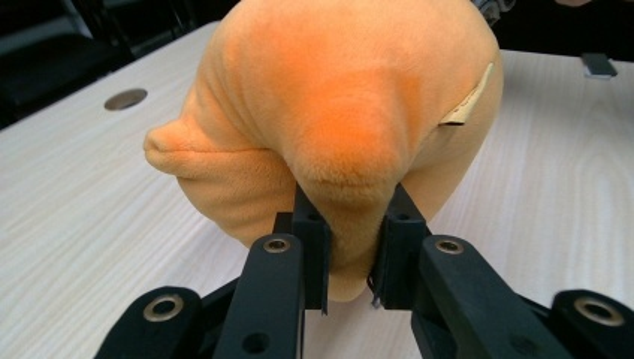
Of the spot at pixel [361, 84] and the spot at pixel [126, 72], the lower depth value goes to the spot at pixel [361, 84].
Relative to the camera, the spot at pixel [559, 60] sits at a depth of 0.347 m.
In the depth comparison of the spot at pixel [142, 168] and the spot at pixel [462, 33], the closer one is the spot at pixel [462, 33].
Of the spot at pixel [153, 274] and the spot at pixel [68, 204], the one farther from the camera is the spot at pixel [68, 204].
